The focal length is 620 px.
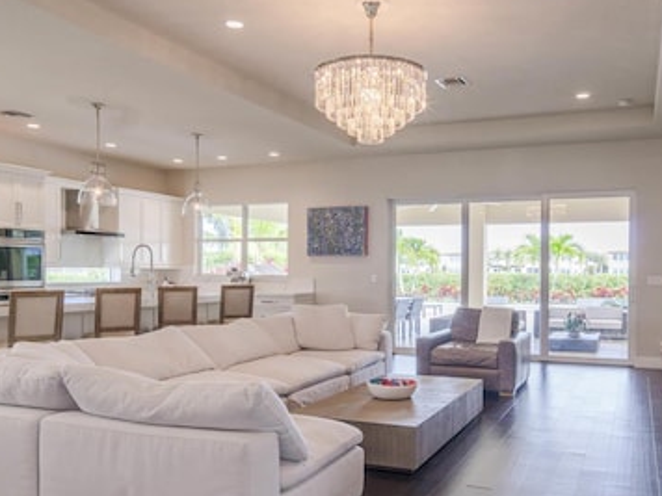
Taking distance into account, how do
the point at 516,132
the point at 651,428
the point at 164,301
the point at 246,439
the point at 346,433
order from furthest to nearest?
the point at 516,132 → the point at 164,301 → the point at 651,428 → the point at 346,433 → the point at 246,439

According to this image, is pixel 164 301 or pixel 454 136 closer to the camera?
pixel 164 301

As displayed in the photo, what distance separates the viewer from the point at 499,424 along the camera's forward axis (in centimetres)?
473

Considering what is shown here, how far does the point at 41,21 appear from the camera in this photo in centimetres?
439

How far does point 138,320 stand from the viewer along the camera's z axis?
5.97 meters

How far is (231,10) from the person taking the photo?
4584mm

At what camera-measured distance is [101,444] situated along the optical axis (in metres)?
2.62

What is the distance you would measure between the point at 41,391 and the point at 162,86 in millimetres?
3585

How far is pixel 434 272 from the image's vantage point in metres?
8.81

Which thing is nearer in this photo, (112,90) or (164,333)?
(164,333)

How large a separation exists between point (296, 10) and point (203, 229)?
6518 millimetres

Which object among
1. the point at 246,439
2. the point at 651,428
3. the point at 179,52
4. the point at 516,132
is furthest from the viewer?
the point at 516,132

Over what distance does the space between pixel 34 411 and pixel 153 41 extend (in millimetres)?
3215

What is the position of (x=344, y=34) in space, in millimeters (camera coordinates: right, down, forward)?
(125, -1654, 4934)

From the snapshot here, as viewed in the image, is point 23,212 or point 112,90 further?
point 23,212

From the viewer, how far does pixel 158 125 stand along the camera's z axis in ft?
24.4

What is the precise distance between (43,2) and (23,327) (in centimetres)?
237

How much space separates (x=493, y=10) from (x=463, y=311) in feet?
10.8

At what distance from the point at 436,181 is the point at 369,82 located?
15.4 feet

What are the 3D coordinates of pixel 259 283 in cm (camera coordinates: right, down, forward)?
(-110, 57, 992)

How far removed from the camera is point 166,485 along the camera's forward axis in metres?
2.48

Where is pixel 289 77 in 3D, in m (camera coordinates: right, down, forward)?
(-0.38, -1.64, 6.18)

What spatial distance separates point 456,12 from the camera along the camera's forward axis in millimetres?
4411
